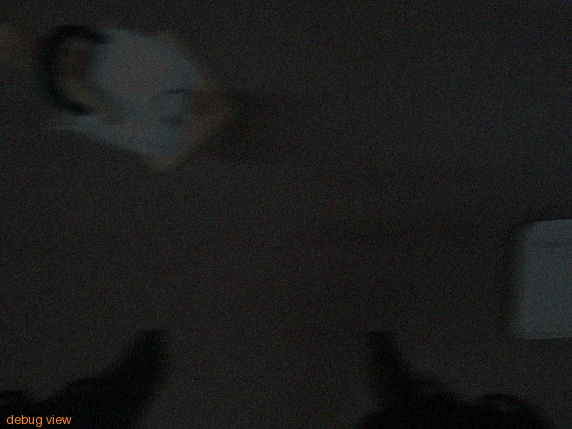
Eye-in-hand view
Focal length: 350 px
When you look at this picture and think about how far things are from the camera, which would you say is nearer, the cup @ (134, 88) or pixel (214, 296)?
Between the cup @ (134, 88) and pixel (214, 296), the one more in the foreground is the cup @ (134, 88).
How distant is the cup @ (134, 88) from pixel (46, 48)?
Pixel (46, 48) and the cup @ (134, 88) sit about 0.059 m from each other.
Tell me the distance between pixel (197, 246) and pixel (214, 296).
The vector from pixel (197, 246) to pixel (214, 296) has a length of 0.096 m.
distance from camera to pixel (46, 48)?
The distance from the camera to pixel (46, 48) is 0.238 m.
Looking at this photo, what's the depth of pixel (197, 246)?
The distance between the lens and pixel (197, 246) is 0.598 m.
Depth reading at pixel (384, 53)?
From the viewpoint of this photo, pixel (384, 53) is 0.539 m away.
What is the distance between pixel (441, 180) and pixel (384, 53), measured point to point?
A straight line from pixel (441, 180) to pixel (384, 53) would be 0.226 m long.
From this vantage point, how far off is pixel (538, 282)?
The camera is separated from pixel (538, 282) by 0.606 m.
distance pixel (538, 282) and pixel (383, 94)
The estimated distance from pixel (383, 94) to pixel (538, 282) is 0.429 m.
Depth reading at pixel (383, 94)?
Along the camera's viewing axis, pixel (383, 94) is 0.551 m out.
